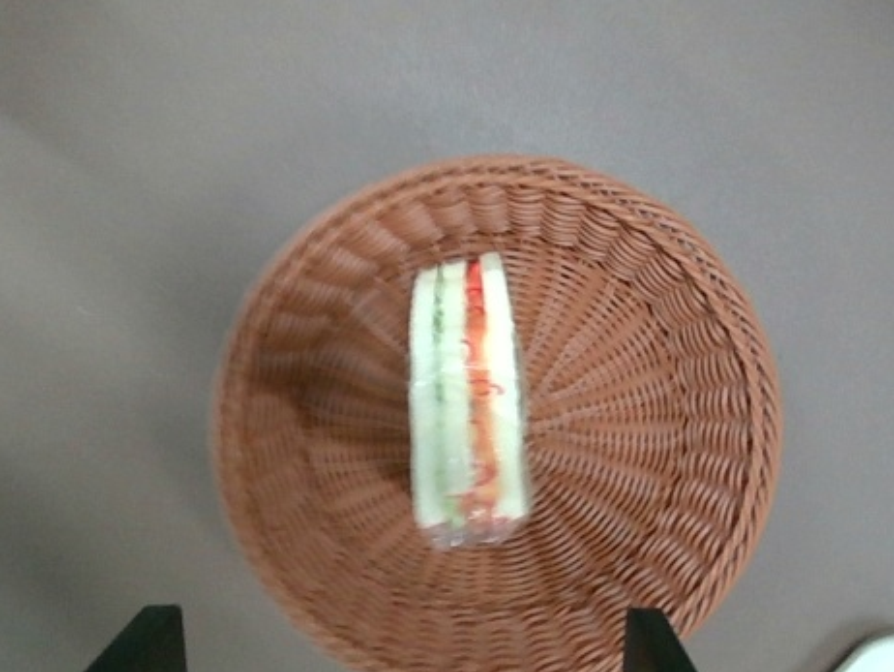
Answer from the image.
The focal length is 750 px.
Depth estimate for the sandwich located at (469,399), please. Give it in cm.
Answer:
34.4 cm
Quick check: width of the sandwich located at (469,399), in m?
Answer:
0.053 m
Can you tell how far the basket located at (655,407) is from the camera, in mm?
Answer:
425 mm
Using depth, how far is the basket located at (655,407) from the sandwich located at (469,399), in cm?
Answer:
13.3 cm
